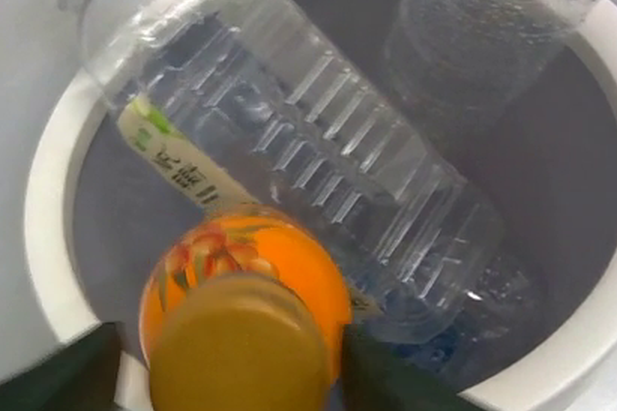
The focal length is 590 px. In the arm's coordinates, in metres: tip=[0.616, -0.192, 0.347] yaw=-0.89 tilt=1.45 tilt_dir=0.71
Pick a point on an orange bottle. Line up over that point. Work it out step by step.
Orange bottle: at (243, 308)
Spot straight below the gripper: (225, 337)
Error right in the image ≈ 0.011 m
Error up in the image ≈ -0.005 m (as if seen from straight overhead; perspective puts the point's pixel above the landing spot)
Image right, in the arm's axes = (cos(yaw), sin(yaw)) = (cos(-0.89), sin(-0.89)) = (0.629, -0.777)
Image up, in the arm's axes = (-sin(yaw), cos(yaw)) = (0.777, 0.629)
Move = error right × image right + error up × image up = 0.011 × (0.629, -0.777) + (-0.005) × (0.777, 0.629) = (0.003, -0.012) m
Goal = tip + move = (0.616, -0.192) + (0.003, -0.012) = (0.619, -0.204) m
Distance to move = √(0.003² + (-0.012)²) = 0.012 m
Already lined up (within 0.02 m)? 0.012 < 0.02, so yes
